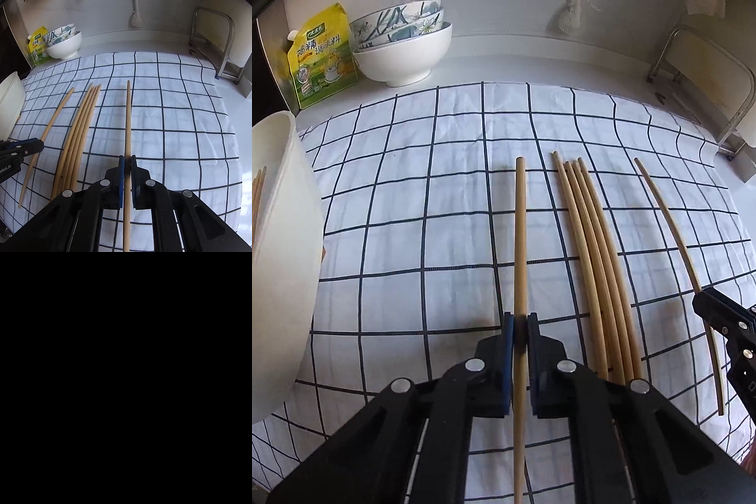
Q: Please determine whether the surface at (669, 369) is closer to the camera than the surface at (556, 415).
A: No
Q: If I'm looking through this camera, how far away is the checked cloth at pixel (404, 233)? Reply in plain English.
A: Roughly 15.7 cm from the viewpoint.
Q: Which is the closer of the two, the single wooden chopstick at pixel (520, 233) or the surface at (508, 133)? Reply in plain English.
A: It's the single wooden chopstick at pixel (520, 233).
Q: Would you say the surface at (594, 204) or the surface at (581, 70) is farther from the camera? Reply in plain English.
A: The surface at (581, 70), I'd say.
